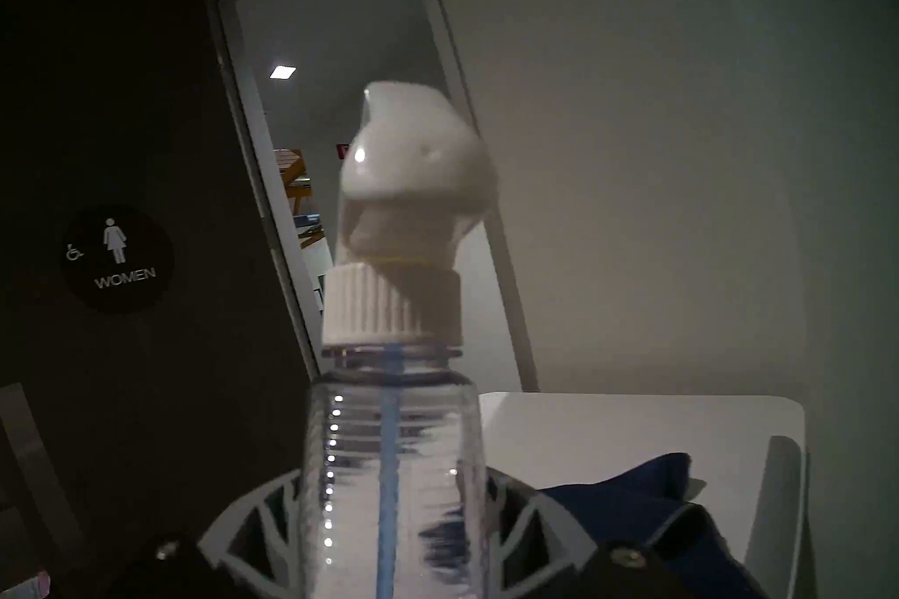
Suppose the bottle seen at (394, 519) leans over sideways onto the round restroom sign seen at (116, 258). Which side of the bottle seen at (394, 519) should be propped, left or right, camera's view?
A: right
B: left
B: left
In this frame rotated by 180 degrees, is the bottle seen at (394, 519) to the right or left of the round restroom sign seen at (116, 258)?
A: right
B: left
B: left
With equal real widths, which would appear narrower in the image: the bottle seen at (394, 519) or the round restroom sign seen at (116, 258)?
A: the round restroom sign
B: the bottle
A: the round restroom sign
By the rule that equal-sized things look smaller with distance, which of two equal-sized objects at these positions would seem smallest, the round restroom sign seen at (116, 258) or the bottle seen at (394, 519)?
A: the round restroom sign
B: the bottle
A: the round restroom sign
